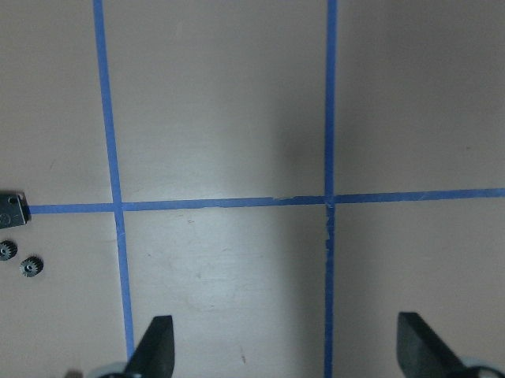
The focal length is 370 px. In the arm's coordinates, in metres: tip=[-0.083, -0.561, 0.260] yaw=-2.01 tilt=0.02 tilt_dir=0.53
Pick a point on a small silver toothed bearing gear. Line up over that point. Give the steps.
Small silver toothed bearing gear: at (32, 265)
Spot straight below the gripper: (270, 217)
Gap right in the image ≈ -0.275 m
Gap up in the image ≈ -0.049 m
Image right, in the arm's axes = (cos(yaw), sin(yaw)) = (cos(-2.01), sin(-2.01)) = (-0.425, -0.905)
Image up, in the arm's axes = (-sin(yaw), cos(yaw)) = (0.905, -0.425)
Move = gap right × image right + gap up × image up = -0.275 × (-0.425, -0.905) + (-0.049) × (0.905, -0.425) = (0.073, 0.270) m
Target = tip + move = (-0.083, -0.561) + (0.073, 0.270) = (-0.010, -0.291) m
Length of the move = √(0.073² + 0.270²) = 0.280 m
Lined up to begin with (within 0.02 m)? 0.280 ≥ 0.02, so no
